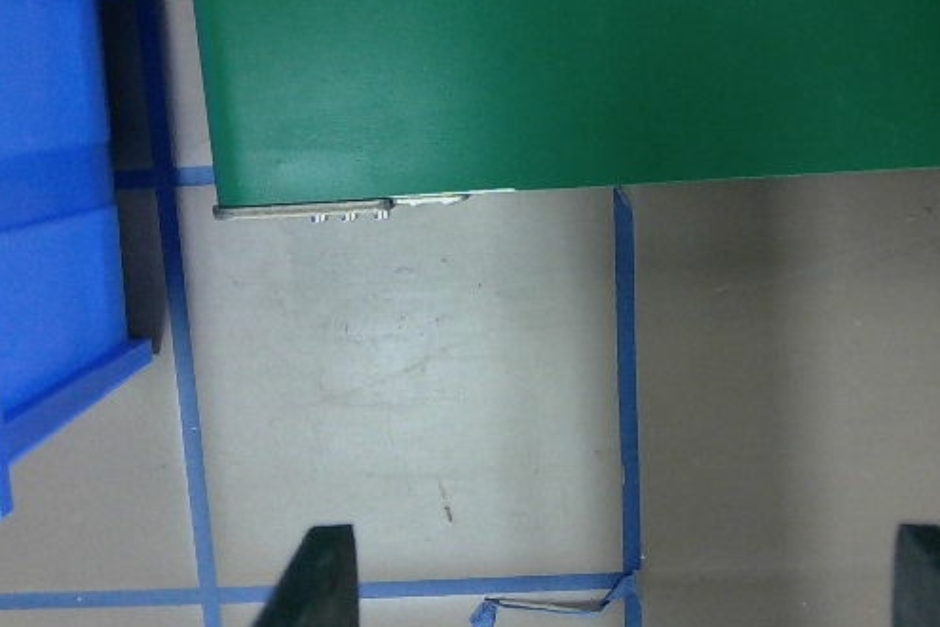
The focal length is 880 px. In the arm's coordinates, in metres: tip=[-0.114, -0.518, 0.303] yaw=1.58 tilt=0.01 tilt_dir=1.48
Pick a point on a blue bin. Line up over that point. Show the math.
Blue bin: at (42, 346)
Going straight down, the gripper lands at: (586, 266)
Offset right in the picture ≈ -0.244 m
Offset up in the picture ≈ -0.016 m
Picture right, in the arm's axes = (cos(yaw), sin(yaw)) = (cos(1.58), sin(1.58)) = (-0.009, 1.000)
Picture up, in the arm's axes = (-sin(yaw), cos(yaw)) = (-1.000, -0.009)
Move = offset right × picture right + offset up × picture up = -0.244 × (-0.009, 1.000) + (-0.016) × (-1.000, -0.009) = (0.018, -0.244) m
Goal = tip + move = (-0.114, -0.518) + (0.018, -0.244) = (-0.096, -0.762) m
Distance to move = √(0.018² + (-0.244)²) = 0.245 m
Lined up to begin with (within 0.02 m)? 0.245 ≥ 0.02, so no
